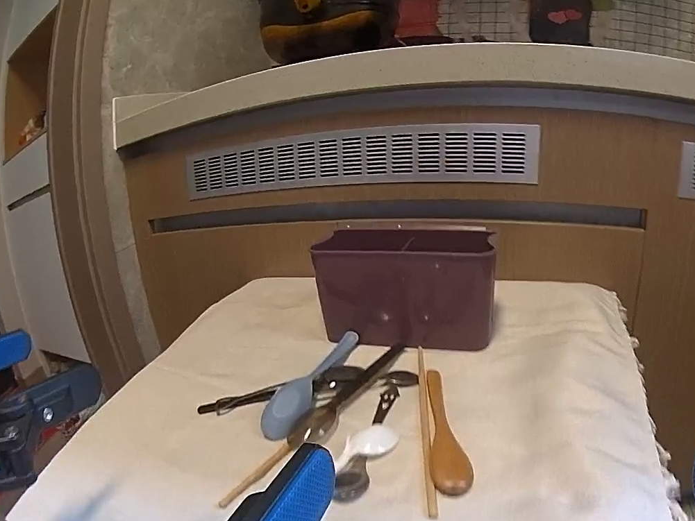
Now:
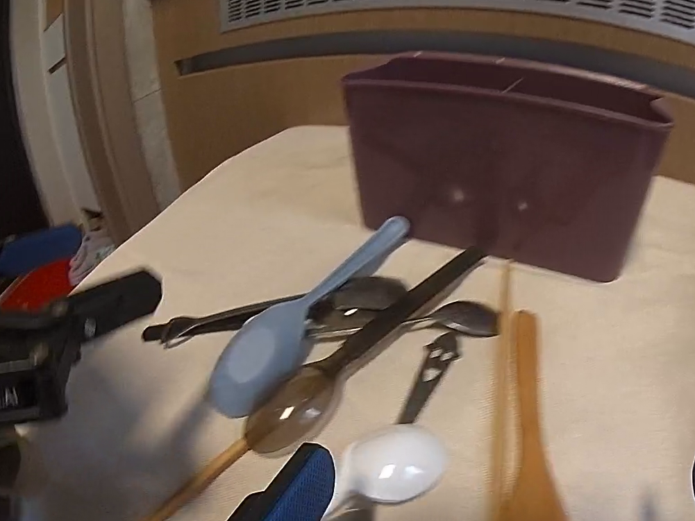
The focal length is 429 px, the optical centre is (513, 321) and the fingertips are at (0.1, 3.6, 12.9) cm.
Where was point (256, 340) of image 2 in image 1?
[287, 395]
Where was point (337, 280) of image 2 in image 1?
[324, 367]
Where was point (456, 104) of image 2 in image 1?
[377, 262]
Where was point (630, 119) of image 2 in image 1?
[476, 254]
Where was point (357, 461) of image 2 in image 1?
[353, 443]
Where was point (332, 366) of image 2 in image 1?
[332, 406]
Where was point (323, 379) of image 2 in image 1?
[328, 413]
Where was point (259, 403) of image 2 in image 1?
[293, 428]
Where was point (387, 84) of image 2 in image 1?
[334, 252]
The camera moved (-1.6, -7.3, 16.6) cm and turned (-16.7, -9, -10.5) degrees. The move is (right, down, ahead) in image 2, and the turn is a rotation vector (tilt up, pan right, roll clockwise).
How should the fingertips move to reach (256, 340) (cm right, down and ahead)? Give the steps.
Same point in image 1: (287, 395)
Lens distortion: too large to triangulate
Depth ≈ 17.1 cm
Right of the camera ≈ -11.8 cm
Down from the camera ≈ 0.9 cm
Offset = (right, down, depth) - fingertips = (-11.8, 0.9, 17.1) - (0.1, 3.6, 12.9) = (-11.9, -2.7, 4.2) cm
If I closed now, would that point be between the fingertips? no
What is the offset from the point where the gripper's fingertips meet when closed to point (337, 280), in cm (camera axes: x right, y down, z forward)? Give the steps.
Same point in image 1: (324, 367)
Lens distortion: too large to triangulate
Depth ≈ 21.7 cm
Right of the camera ≈ -9.5 cm
Down from the camera ≈ -2.2 cm
Offset = (right, down, depth) - fingertips = (-9.5, -2.2, 21.7) - (0.1, 3.6, 12.9) = (-9.6, -5.8, 8.8) cm
If I closed now, would that point be between the fingertips? no
